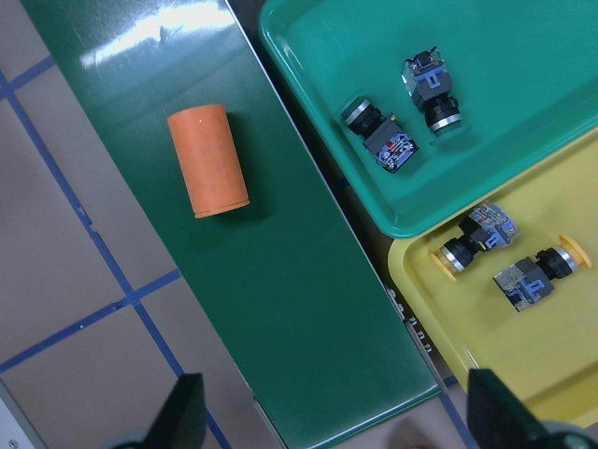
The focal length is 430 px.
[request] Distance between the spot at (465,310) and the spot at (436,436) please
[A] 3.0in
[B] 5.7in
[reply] B
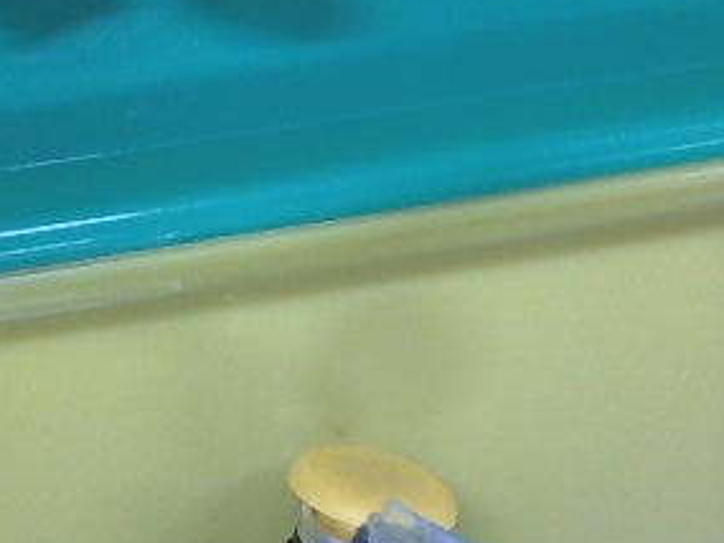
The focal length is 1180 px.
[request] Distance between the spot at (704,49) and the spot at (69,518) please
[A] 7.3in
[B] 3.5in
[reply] A
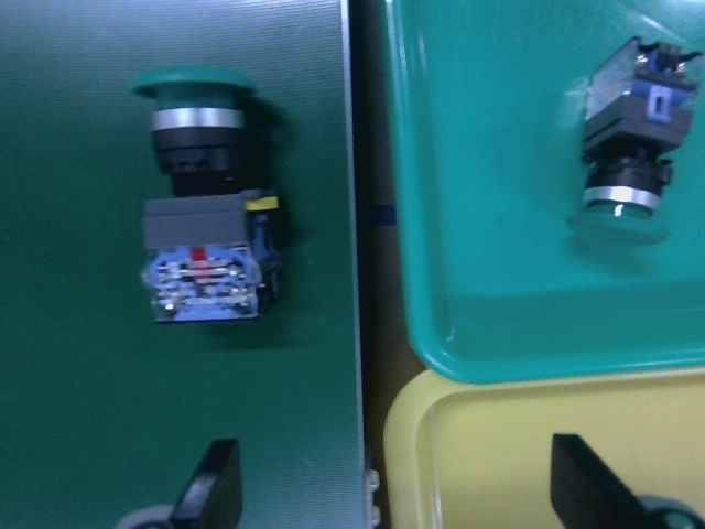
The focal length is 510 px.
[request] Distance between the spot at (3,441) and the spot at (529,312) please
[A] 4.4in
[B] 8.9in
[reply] B
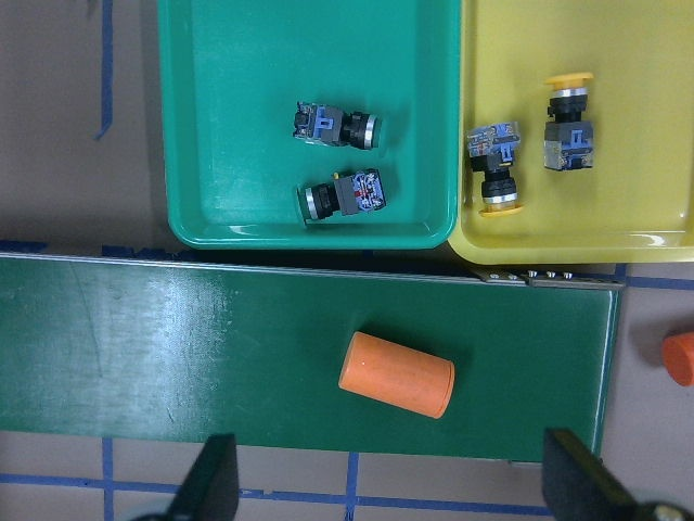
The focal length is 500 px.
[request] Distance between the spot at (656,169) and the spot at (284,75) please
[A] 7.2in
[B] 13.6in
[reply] B
